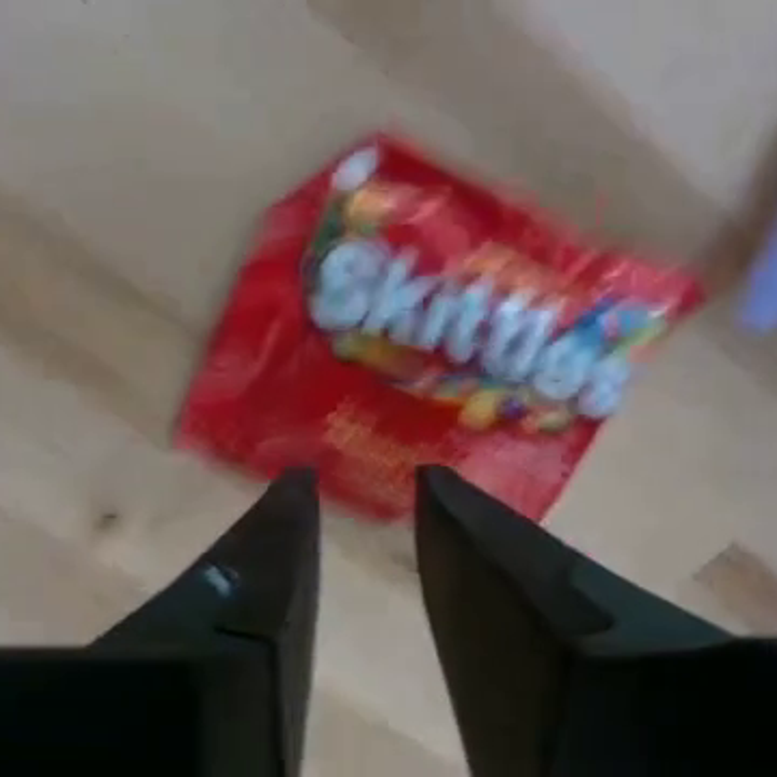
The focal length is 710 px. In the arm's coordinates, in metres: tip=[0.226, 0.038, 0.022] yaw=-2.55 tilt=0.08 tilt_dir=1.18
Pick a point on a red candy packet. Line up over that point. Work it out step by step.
Red candy packet: pixel (437, 335)
Spot straight below the gripper: (379, 431)
Offset right in the image ~ 0.010 m
Offset up in the image ~ 0.019 m
Image right, in the arm's axes = (cos(yaw), sin(yaw)) = (cos(-2.55), sin(-2.55)) = (-0.830, -0.558)
Image up, in the arm's axes = (-sin(yaw), cos(yaw)) = (0.558, -0.830)
Move = offset right * image right + offset up * image up = 0.010 * (-0.830, -0.558) + 0.019 * (0.558, -0.830) = (0.002, -0.021) m
Goal = tip + move = (0.226, 0.038) + (0.002, -0.021) = (0.228, 0.017) m
Distance to move = sqrt(0.002**2 + (-0.021)**2) = 0.021 m
Already lined up (within 0.02 m)? 0.021 >= 0.02, so no
